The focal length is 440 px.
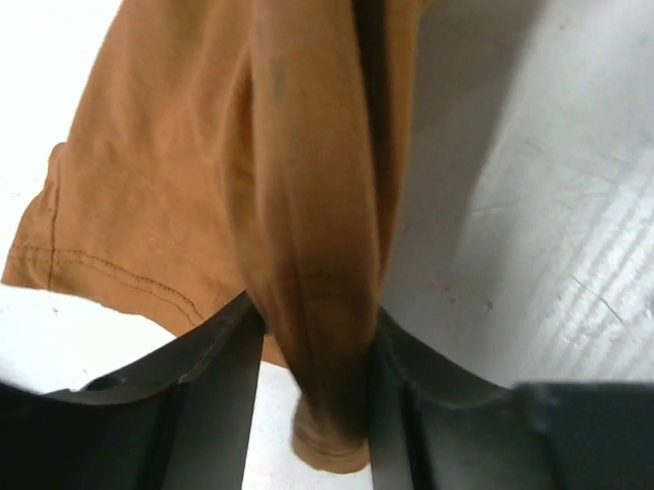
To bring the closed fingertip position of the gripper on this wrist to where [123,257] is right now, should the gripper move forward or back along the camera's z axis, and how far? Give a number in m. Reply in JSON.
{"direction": "forward", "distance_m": 0.032}

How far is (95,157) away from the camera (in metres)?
0.173

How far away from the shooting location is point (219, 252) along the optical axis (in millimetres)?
162

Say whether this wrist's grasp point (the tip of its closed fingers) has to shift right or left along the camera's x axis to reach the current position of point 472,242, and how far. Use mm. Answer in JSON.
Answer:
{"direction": "right", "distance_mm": 50}

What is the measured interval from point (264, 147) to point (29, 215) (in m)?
0.156

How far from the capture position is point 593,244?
0.397ft

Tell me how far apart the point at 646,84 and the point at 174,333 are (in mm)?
180

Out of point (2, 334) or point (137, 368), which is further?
point (2, 334)

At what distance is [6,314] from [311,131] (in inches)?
9.23

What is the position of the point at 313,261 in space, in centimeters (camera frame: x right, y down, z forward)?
(-0.3, 0.4, 10.6)

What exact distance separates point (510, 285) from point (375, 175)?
0.054m

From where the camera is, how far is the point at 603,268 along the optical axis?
0.397 ft

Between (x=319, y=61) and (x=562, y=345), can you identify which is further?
(x=562, y=345)

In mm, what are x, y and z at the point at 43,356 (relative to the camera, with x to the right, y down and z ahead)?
(-153, 60, 234)

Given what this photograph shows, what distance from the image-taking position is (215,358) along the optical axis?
0.087 metres

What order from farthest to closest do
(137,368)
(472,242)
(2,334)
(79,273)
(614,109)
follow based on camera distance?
(2,334) > (79,273) > (472,242) > (614,109) > (137,368)

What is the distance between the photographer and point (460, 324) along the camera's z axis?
0.458 feet

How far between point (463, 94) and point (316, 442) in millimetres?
116

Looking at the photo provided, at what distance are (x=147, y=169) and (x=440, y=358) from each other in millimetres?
131

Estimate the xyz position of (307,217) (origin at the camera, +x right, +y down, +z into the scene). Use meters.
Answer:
(-0.005, -0.006, 0.103)

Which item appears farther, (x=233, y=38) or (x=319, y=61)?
(x=233, y=38)

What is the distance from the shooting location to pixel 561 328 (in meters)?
0.128

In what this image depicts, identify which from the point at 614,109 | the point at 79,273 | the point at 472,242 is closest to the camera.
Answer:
the point at 614,109

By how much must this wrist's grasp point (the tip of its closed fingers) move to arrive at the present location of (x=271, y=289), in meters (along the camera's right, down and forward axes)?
(-0.008, -0.007, -0.032)

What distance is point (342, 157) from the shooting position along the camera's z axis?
9.9cm

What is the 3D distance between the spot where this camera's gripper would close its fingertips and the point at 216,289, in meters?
0.041

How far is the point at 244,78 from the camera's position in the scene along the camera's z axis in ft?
0.413
